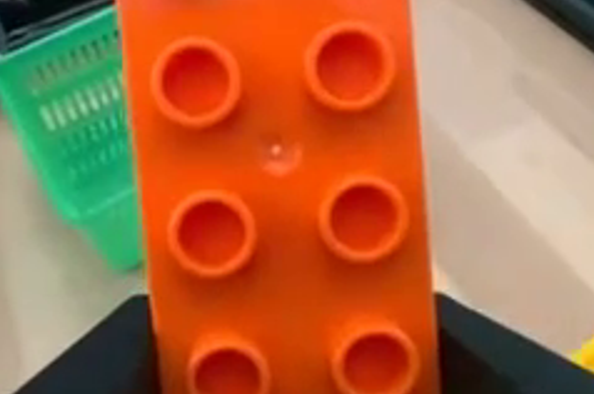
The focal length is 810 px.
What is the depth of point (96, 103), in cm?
46.9
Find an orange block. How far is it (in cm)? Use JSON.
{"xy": [280, 138], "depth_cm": 9.0}
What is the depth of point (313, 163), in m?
0.090
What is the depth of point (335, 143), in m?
0.090
